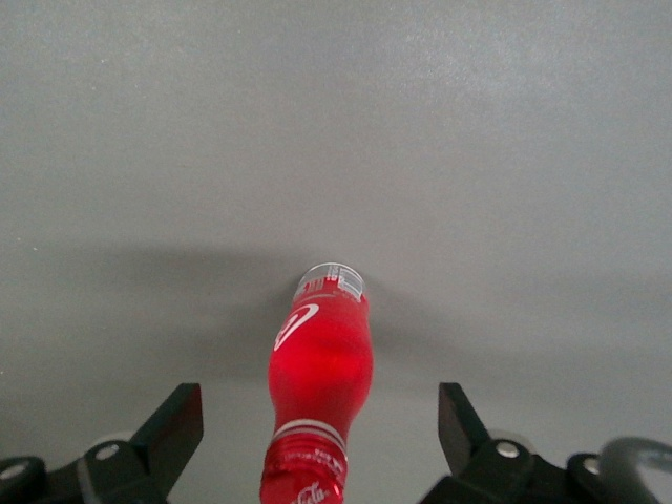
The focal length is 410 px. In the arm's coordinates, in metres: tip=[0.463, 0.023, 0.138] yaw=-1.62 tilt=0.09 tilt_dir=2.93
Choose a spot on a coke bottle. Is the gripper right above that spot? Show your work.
Coke bottle: at (319, 390)
Where the gripper would land: (315, 391)
Error right in the image ≈ 0.003 m
Error up in the image ≈ 0.007 m
Image right, in the arm's axes = (cos(yaw), sin(yaw)) = (cos(-1.62), sin(-1.62)) = (-0.049, -0.999)
Image up, in the arm's axes = (-sin(yaw), cos(yaw)) = (0.999, -0.049)
Move = error right * image right + error up * image up = 0.003 * (-0.049, -0.999) + 0.007 * (0.999, -0.049) = (0.007, -0.003) m
New position = tip + move = (0.463, 0.023) + (0.007, -0.003) = (0.470, 0.020) m
Length of the move = sqrt(0.007^2 + (-0.003)^2) = 0.008 m
Lined up (within 0.02 m)? 0.008 < 0.02, so yes
